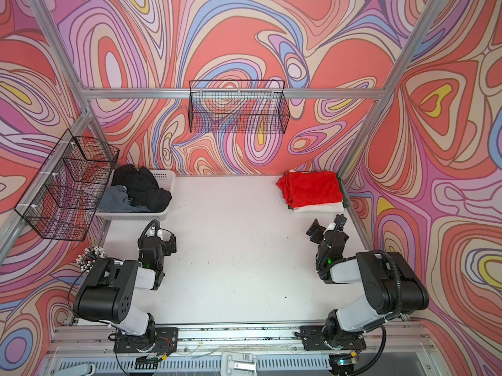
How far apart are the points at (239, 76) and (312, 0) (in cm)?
32.1
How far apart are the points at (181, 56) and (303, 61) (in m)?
0.46
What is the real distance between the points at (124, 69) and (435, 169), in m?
1.12
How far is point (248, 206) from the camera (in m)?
1.11
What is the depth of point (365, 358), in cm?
71.6
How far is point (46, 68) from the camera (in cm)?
77.7
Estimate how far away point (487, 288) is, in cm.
57.4
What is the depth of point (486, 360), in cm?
58.4
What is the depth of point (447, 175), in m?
0.68
